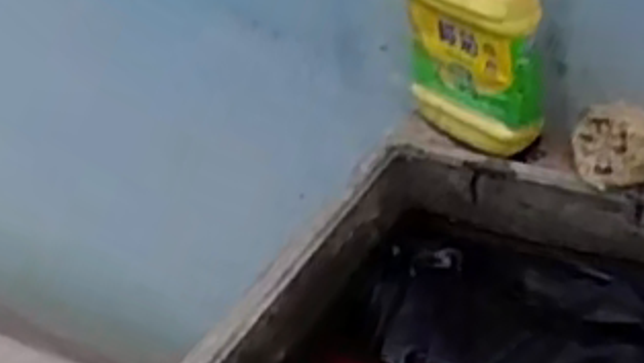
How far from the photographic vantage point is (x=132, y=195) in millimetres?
1797

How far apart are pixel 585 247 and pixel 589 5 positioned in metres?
0.23

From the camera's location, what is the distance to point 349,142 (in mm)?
1537

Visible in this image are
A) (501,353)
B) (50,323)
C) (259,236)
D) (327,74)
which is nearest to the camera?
(501,353)

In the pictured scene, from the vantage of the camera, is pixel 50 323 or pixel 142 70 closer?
pixel 142 70

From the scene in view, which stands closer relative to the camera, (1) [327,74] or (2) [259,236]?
(1) [327,74]

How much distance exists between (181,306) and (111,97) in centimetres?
42.9

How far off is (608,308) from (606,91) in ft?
0.68

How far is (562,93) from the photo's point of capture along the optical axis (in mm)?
1132

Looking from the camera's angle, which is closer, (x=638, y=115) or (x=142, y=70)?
(x=638, y=115)

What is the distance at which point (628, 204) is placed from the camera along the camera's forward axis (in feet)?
3.59

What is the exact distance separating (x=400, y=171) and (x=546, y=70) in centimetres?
20.2

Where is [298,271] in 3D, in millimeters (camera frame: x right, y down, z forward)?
(-21, 83, 1084)

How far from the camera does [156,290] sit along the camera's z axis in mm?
1934

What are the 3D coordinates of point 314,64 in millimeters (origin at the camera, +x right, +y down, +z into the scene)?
(-8, -140, 1421)

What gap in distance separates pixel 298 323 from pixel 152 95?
63.3 cm

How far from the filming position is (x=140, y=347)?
2.05 m

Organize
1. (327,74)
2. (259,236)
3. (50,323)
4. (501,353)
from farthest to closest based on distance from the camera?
1. (50,323)
2. (259,236)
3. (327,74)
4. (501,353)

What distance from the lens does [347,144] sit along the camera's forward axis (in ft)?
5.06

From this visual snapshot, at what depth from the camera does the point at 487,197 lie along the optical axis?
1.19 m

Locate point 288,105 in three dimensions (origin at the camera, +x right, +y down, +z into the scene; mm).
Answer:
(-43, -96, 1506)

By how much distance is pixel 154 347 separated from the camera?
2.04 m

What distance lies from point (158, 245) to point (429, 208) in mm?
713
